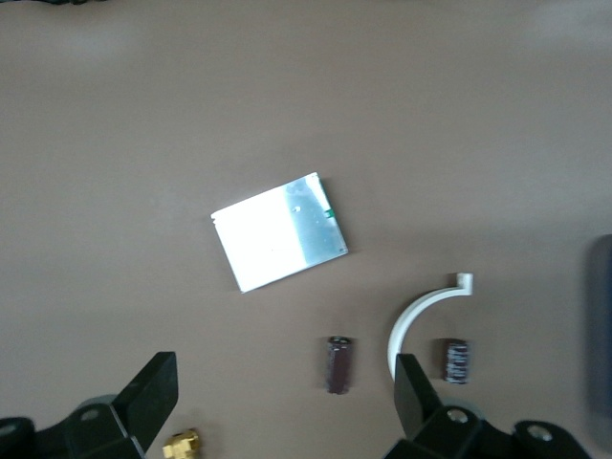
Is the separation between the spot at pixel (72, 210) and the camera under 1000 millimeters? Yes or no? Answer: yes
In three-dimensional space, how far apart are the spot at pixel (251, 316) and the spot at pixel (296, 250), in mm? A rough figure will do. Answer: 113 millimeters
How much distance lies between the spot at pixel (72, 210) and the spot at pixel (404, 232), point to point, in mm? A rough figure will do. Answer: 424 millimeters
The spot at pixel (29, 390) is how far from the camera, in mm? A rough figure will do. Answer: 483 millimeters
how far away is the spot at pixel (404, 232) from the camera in this shot
(in mm) A rough figure will do. Answer: 455 millimeters
690 millimeters: is the spot at pixel (296, 250) farther than that from the camera? Yes or no? Answer: no
Report the depth value at the spot at pixel (450, 30). (in mm) A rough figure will do. Answer: 447 millimeters
